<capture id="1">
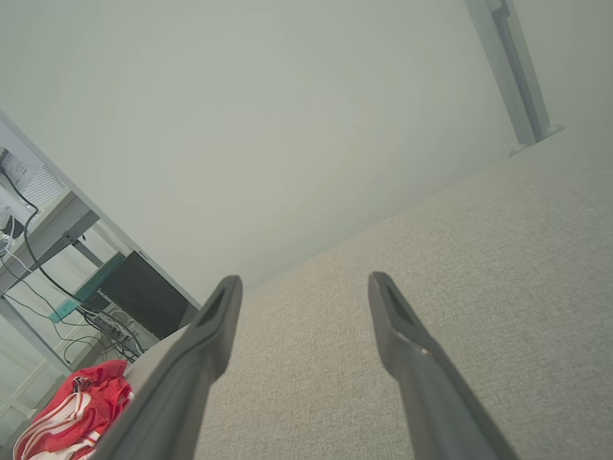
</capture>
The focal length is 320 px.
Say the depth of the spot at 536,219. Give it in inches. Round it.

I'd estimate 11in.

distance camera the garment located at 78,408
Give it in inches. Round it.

It's roughly 16in from the lens.

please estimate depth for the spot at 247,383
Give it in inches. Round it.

Maybe 13in.

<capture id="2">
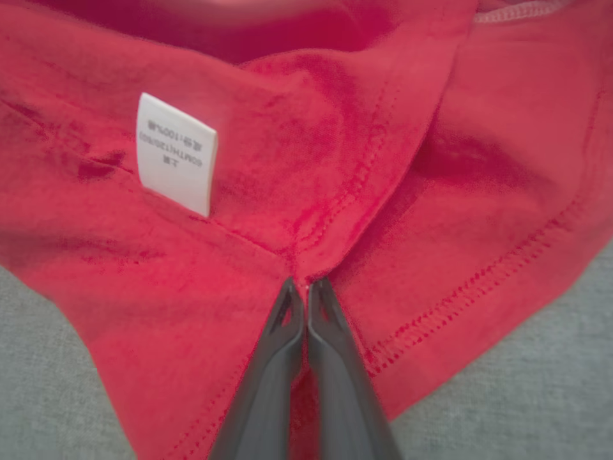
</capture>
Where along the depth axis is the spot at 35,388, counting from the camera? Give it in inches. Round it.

The spot at 35,388 sits about 4in away.

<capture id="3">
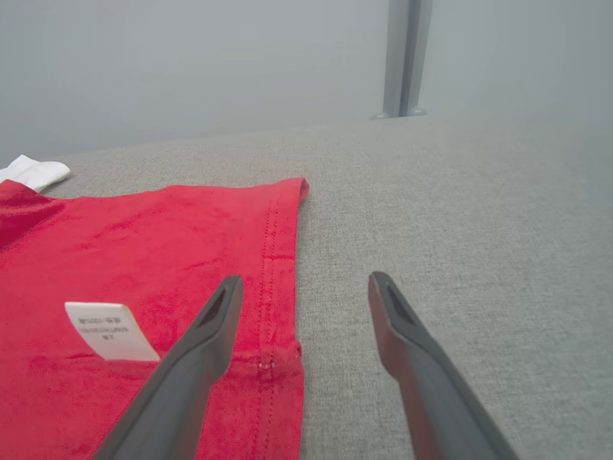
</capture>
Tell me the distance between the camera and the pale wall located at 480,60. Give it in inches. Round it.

I'd estimate 21in.

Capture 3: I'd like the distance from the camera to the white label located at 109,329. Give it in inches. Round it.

Around 5in.

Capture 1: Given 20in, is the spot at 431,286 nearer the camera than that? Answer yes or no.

yes

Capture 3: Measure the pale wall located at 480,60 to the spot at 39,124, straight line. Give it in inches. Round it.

The distance is about 32in.

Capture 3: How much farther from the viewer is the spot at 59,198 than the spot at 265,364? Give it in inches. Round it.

Looks like 6in.

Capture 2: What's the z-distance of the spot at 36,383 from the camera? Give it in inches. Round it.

Roughly 4in from the viewpoint.

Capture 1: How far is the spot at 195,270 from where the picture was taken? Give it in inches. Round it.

Somewhere near 36in.

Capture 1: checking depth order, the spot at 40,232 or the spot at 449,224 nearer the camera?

The spot at 449,224, by the look of it.

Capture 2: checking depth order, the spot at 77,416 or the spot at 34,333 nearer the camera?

The spot at 77,416 sits closer.

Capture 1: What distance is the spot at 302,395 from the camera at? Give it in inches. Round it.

Looks like 10in.

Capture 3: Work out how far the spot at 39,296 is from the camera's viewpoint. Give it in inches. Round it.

7in or so.

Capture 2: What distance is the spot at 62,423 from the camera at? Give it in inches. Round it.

Around 3in.

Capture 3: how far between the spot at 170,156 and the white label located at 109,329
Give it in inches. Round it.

9in

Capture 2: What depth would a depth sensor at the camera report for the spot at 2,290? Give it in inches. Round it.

Its depth is about 5in.

